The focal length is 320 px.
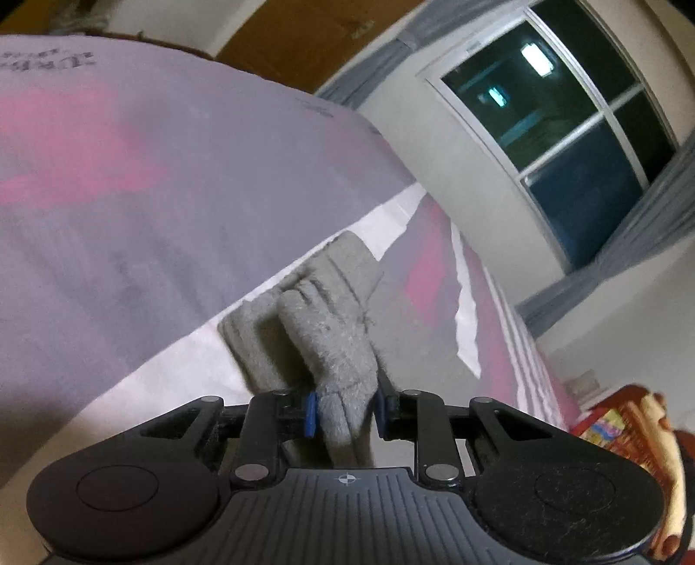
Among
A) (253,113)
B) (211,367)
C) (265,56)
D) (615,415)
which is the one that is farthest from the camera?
(265,56)

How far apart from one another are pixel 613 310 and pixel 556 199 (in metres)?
0.910

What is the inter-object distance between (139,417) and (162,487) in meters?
0.064

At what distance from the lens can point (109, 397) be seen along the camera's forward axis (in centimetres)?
8.9

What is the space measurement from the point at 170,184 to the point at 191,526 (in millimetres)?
191

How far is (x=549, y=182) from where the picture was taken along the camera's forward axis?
1.636m

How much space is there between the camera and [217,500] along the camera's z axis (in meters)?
0.049

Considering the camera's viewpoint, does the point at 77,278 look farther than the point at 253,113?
No

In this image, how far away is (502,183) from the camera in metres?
1.696

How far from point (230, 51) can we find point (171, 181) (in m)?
2.252

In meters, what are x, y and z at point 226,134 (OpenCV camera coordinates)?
(-0.114, -0.148, 0.256)

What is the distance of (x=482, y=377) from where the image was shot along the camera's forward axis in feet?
1.304

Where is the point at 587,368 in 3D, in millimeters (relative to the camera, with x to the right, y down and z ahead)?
(1495, 459, 1618)

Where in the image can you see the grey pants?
(334, 313)

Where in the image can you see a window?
(564, 122)

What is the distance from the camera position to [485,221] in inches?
70.94

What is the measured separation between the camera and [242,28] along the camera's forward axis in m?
1.525

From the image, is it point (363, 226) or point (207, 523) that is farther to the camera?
point (363, 226)

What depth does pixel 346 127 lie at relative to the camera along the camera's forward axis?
70.1 cm

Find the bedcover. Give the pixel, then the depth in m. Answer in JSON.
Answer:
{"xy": [130, 217], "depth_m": 0.137}
